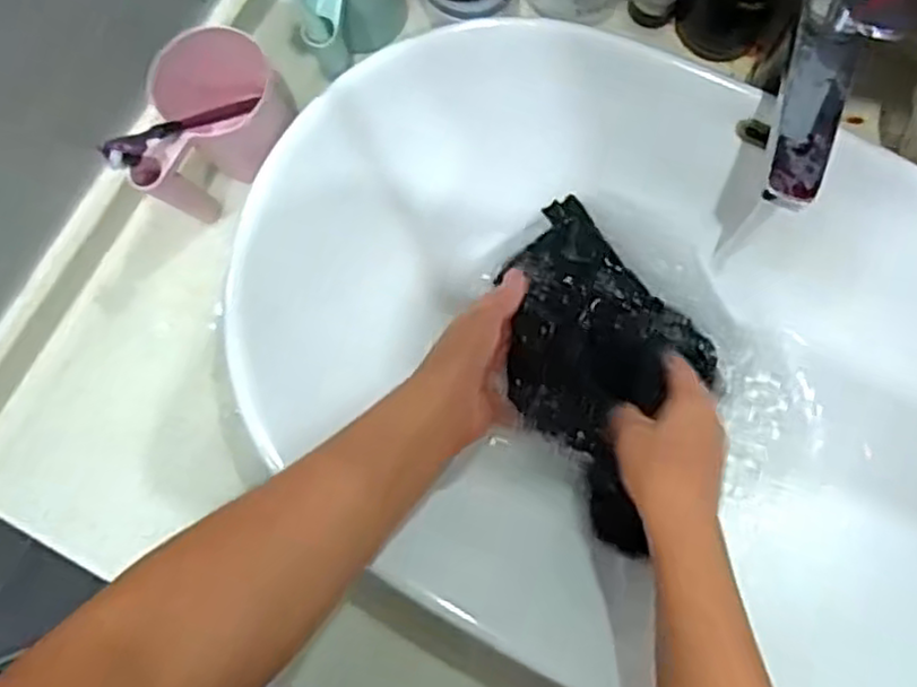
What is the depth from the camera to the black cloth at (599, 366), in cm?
58.0
